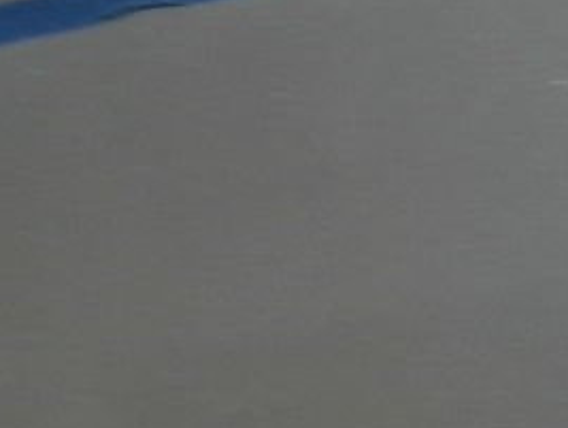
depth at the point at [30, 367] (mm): 215
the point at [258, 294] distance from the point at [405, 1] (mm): 71
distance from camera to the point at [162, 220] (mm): 216
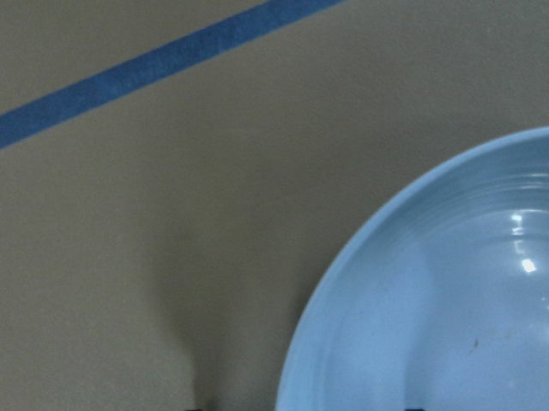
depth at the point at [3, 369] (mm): 139
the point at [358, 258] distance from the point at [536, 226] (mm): 69
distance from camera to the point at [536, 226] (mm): 146
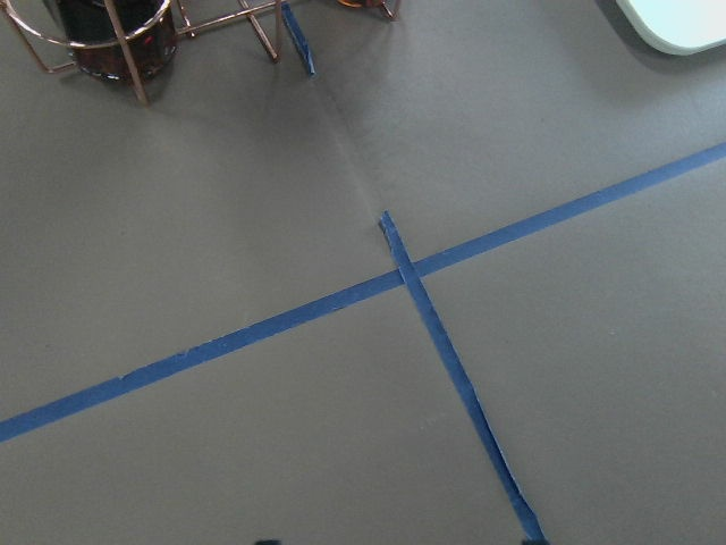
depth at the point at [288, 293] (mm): 300
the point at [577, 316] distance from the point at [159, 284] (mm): 243
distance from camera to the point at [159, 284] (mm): 292
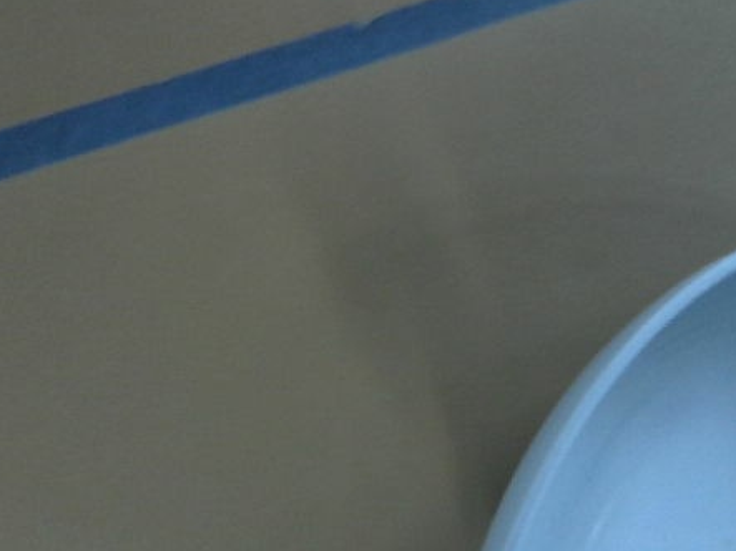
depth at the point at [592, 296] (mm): 194
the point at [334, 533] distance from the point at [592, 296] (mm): 87
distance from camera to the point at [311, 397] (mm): 183
